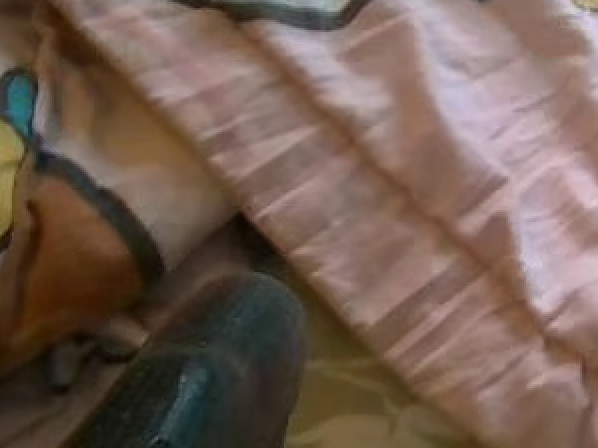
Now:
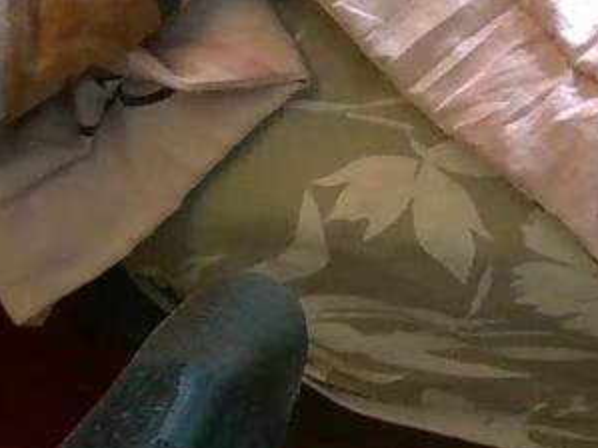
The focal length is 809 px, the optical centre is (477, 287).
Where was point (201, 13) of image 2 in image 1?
[182, 280]
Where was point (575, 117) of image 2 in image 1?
[546, 384]
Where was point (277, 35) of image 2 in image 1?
hidden
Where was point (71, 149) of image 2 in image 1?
[43, 407]
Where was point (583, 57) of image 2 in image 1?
[552, 324]
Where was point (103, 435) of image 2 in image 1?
on the gripper
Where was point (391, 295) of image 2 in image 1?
out of view
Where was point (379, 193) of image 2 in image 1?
out of view
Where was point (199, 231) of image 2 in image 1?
out of view
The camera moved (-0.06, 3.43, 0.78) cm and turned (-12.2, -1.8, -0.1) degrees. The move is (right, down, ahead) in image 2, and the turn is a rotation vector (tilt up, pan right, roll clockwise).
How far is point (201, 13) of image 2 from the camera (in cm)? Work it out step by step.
Match in image 1: (182, 280)
Lens distortion: small
Without the rotation = (182, 280) rotated by (12.2, 1.8, 0.1) degrees = (204, 105)
Shift in y = 105 − 13 = 92 px
Pixels from centre = 105 − 287 = -182 px
Depth = (focal length × move down − pixels from centre × move ahead) ÷ shift = (809 × 3.43 − (-182) × 0.78) ÷ 92 = (2774.87 − (-141.96)) ÷ 92 = 2916.83 ÷ 92 = 31.7 cm
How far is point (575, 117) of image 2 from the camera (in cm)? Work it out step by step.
Match in image 1: (546, 384)
Lens distortion: small
Without the rotation = (546, 384) rotated by (12.2, 1.8, 0.1) degrees = (572, 211)
Shift in y = 211 − 117 = 94 px
Pixels from centre = 211 − 287 = -76 px
Depth = (focal length × move down − pixels from centre × move ahead) ÷ shift = (809 × 3.43 − (-76) × 0.78) ÷ 94 = (2774.87 − (-59.28)) ÷ 94 = 2834.15 ÷ 94 = 30.2 cm
